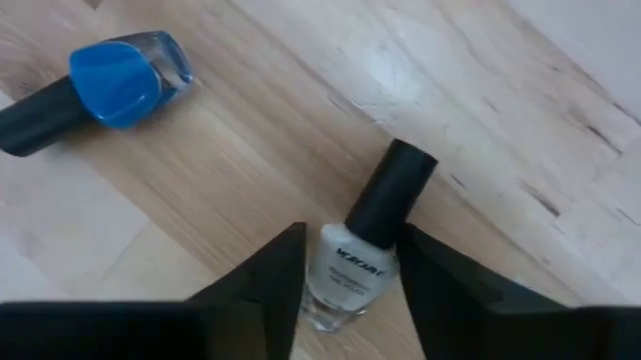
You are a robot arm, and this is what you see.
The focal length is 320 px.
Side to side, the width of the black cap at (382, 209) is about 0.013 meters.
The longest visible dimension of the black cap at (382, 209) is 0.029 meters.
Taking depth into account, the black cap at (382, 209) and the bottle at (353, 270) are 0.019 meters apart.
